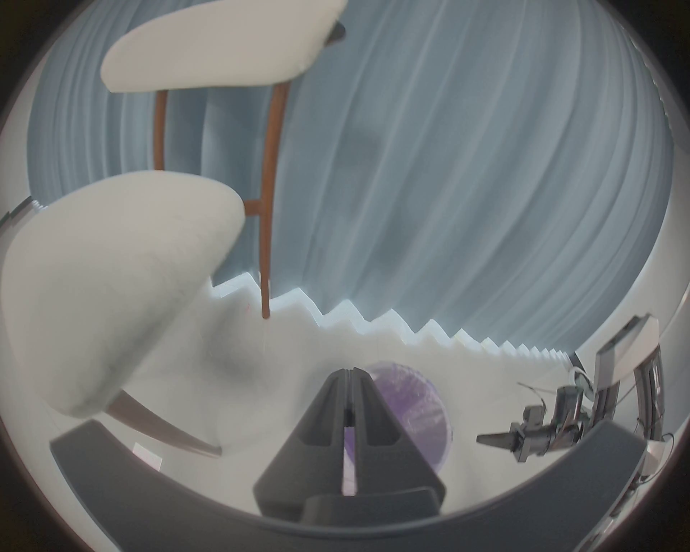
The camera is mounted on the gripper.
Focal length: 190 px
**Question:** How much further away from here is the spot at pixel (383, 301) than the spot at pixel (298, 397)? Give it in m. No need to be exact.
**Answer:** around 0.18 metres

**Question:** How much further away from here is the spot at pixel (273, 150) than the spot at pixel (195, 214)? Give it in m. No need to be exact.
**Answer:** around 0.12 metres

**Question:** How much further away from here is the spot at pixel (508, 334) than the spot at pixel (326, 129)? Give it in m. No need to be exact.
**Answer:** around 0.40 metres

**Question:** What depth does the camera see the spot at pixel (198, 189) at? Give it in m. No need to be exact.
**Answer:** around 0.21 metres

**Question:** In three-dimensional space, how far apart are the spot at pixel (326, 129) and the spot at pixel (298, 397)? Give it in m. No need to be exact.
**Answer:** around 0.68 metres

**Question:** Compute the norm of the vector from the spot at pixel (198, 189) to the spot at pixel (273, 150). Give it in m. No need to be exact.
**Answer:** around 0.15 metres

**Question:** Give the 3D distance separating the spot at pixel (383, 301) and the spot at pixel (508, 334). Give it in m. No need to be exact.
**Answer:** around 0.79 metres

